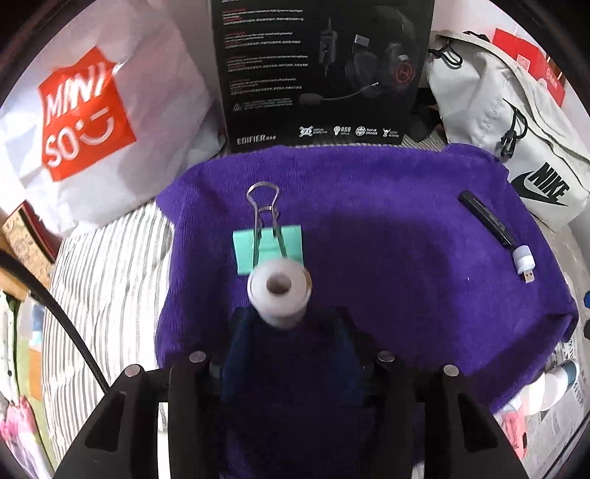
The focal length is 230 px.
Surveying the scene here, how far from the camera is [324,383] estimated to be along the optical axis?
0.349ft

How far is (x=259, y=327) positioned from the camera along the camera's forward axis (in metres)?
0.123

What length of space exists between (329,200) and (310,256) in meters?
0.053

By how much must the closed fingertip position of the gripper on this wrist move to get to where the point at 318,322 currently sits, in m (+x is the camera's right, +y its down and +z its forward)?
(0.016, 0.003, -0.005)

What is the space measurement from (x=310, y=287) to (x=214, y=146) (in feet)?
0.600

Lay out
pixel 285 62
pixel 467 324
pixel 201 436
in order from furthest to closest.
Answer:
pixel 285 62
pixel 467 324
pixel 201 436

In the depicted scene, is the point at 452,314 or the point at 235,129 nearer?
the point at 452,314

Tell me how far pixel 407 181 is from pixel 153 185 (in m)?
0.228

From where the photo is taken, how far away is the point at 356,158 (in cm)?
16.6

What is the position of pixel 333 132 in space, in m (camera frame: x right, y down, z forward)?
(0.045, -0.132, 0.214)

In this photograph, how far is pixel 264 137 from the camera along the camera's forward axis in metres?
0.207

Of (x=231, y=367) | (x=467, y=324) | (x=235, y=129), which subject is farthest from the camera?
(x=235, y=129)

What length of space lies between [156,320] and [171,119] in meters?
0.149

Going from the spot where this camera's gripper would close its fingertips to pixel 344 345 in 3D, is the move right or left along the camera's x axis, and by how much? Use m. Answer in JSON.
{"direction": "right", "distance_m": 0.022}

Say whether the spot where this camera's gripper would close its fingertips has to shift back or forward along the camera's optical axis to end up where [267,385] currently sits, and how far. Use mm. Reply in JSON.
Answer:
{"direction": "back", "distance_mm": 25}

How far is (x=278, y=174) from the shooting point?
162mm

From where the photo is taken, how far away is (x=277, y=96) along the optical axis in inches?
6.72

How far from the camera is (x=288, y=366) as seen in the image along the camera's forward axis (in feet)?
0.366

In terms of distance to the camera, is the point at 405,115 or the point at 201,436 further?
the point at 405,115

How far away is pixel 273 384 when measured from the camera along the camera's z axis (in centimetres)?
10.6

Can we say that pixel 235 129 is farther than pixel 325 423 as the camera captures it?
Yes

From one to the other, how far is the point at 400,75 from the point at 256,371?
0.932 feet

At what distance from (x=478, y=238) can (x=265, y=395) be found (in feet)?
0.702

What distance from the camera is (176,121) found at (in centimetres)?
14.0

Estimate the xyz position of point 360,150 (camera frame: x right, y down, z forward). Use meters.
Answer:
(0.055, -0.086, 0.164)

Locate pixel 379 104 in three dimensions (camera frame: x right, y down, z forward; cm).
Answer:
(9.3, -16.2, 18.8)

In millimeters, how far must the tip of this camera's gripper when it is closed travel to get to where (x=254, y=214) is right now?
77
